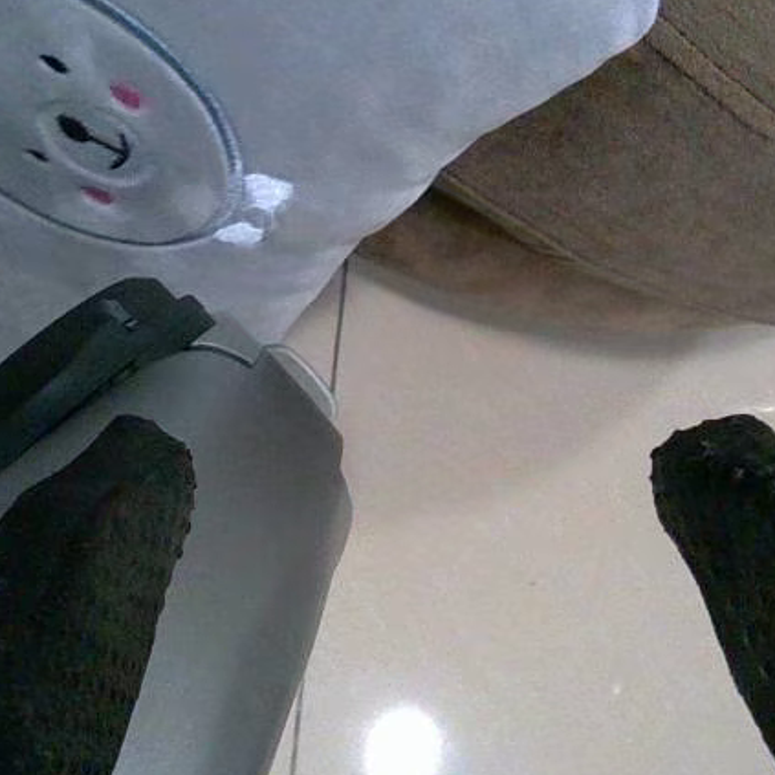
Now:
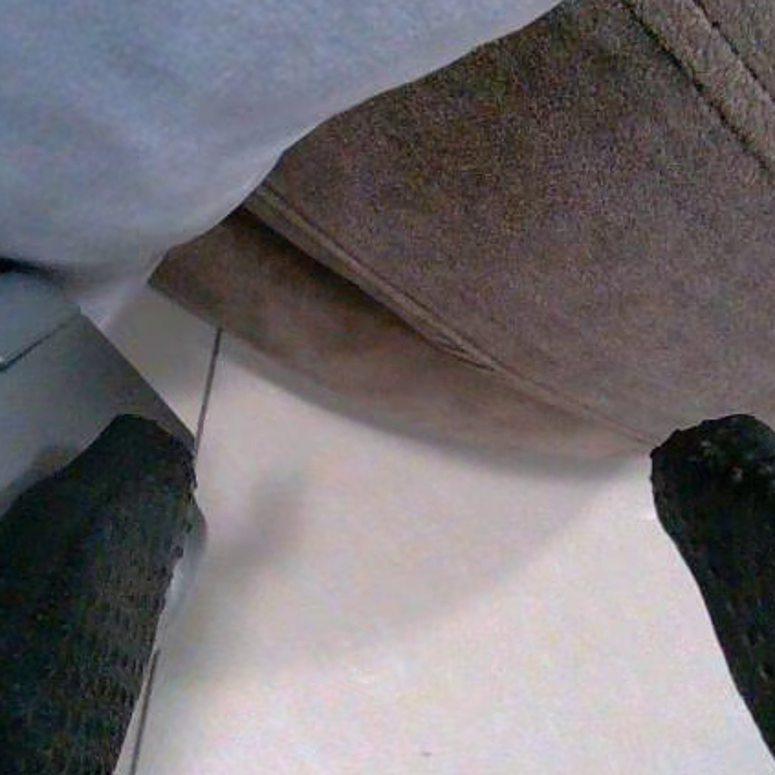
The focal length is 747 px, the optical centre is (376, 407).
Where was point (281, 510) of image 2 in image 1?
[400, 392]
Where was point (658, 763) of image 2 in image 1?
hidden
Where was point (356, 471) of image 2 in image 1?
[457, 358]
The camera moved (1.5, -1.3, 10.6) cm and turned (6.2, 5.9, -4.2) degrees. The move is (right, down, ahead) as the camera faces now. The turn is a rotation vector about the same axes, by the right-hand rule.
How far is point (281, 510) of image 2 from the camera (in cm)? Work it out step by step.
In image 1: (400, 392)
Lens distortion: small
With the camera's turn undone = (400, 392) rotated by (-6.2, -5.9, 4.2) degrees = (321, 472)
Parallax in x = 321 - 281 = 40 px
Pixels from centre = 321 - 376 = -55 px
Depth = (focal length * move right - pixels from centre * move ahead) / parallax = (747 * 1.5 - (-55) * 10.6) / 40 = (1120.5 - (-583)) / 40 = 1703.5 / 40 = 42.6 cm
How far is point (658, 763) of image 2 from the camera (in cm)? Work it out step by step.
In image 1: hidden, so can't triangulate
Depth: about 52.7 cm
